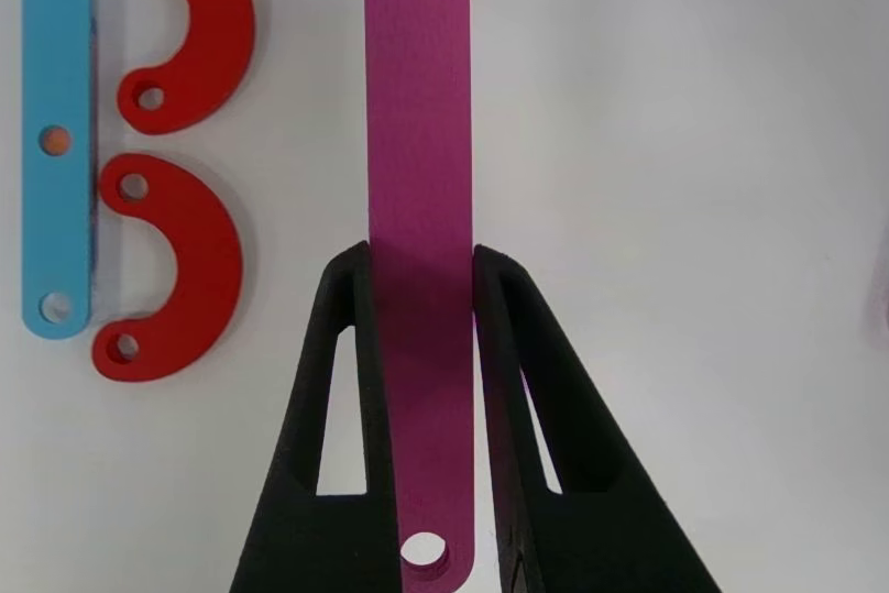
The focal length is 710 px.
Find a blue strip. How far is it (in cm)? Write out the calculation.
Pixel: (57, 6)
Edges: (22, 138), (94, 138)
Span in the image = 94 - 22 = 72 px
True span ≈ 2.1 cm
Distance = focal length × true span / span in the image = 710 × 2.1 / 72 = 20.7 cm
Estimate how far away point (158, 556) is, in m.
0.230
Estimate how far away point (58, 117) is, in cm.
21.3
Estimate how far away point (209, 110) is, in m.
0.223
